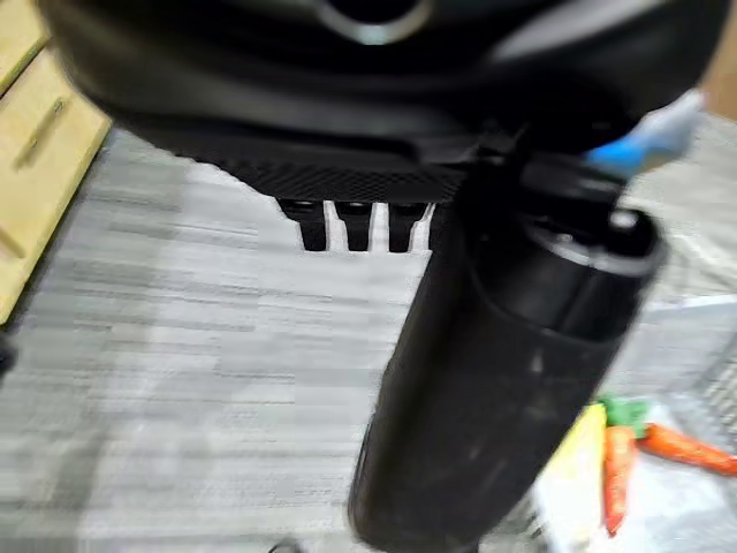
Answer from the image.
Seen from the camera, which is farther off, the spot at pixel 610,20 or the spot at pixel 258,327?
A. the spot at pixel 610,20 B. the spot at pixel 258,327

B. the spot at pixel 258,327

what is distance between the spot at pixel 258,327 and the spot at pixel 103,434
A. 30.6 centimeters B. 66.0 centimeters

A. 30.6 centimeters

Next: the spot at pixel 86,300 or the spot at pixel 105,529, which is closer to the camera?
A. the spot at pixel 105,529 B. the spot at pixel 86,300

A. the spot at pixel 105,529

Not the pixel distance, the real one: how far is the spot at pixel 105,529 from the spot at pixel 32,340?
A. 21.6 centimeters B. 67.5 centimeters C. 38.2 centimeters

C. 38.2 centimeters

